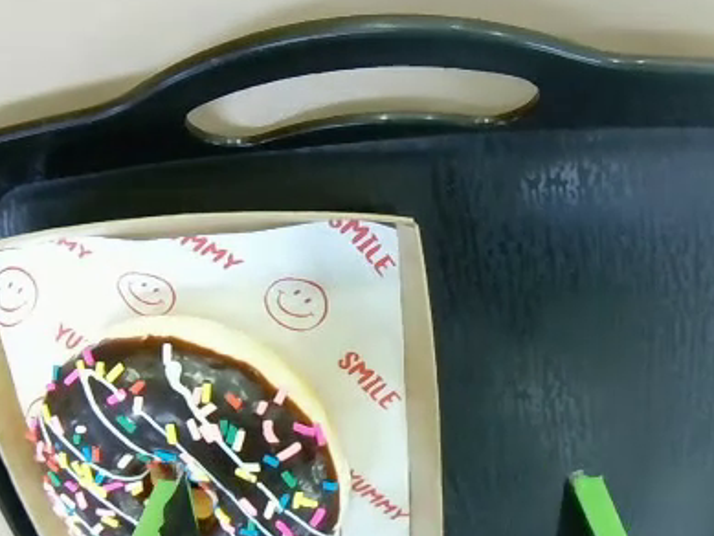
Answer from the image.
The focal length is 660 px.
Query: Compute the depth of the surface at (301,26) in camera coordinates.
Result: 5 inches
Query: How far is the surface at (498,507) away from the surface at (465,241)?
Result: 4 inches
Query: Could you work out the distance between the surface at (263,502) and the surface at (461,391)?
Result: 3 inches
Query: i need the depth for the surface at (362,412)
Result: 7 inches
Query: which of the black tray at (659,314) and the surface at (498,507) does the camera see from farther away
Result: The surface at (498,507)
